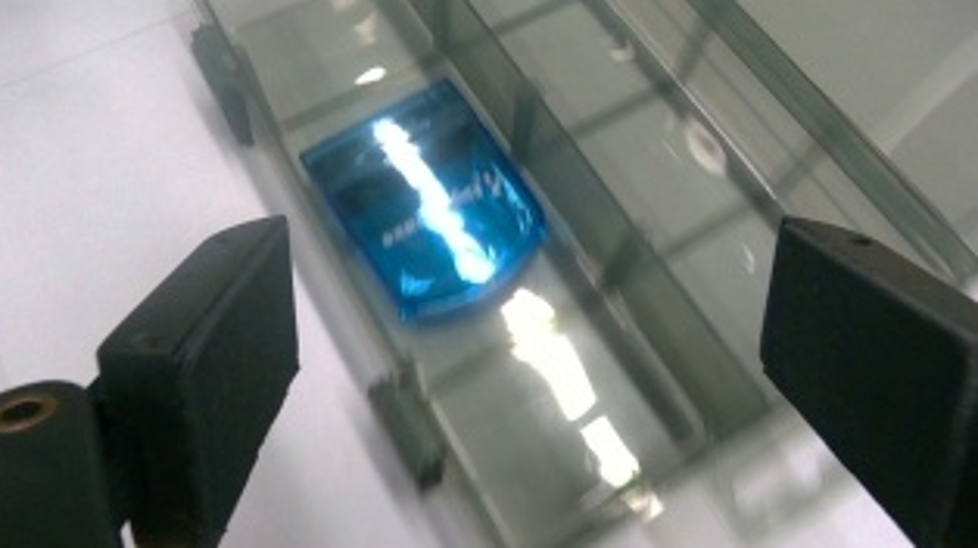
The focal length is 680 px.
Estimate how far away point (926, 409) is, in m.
0.070
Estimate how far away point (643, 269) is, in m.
0.169
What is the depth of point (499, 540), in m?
0.170
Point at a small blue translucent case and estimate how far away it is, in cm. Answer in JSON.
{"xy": [415, 175], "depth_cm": 19.8}
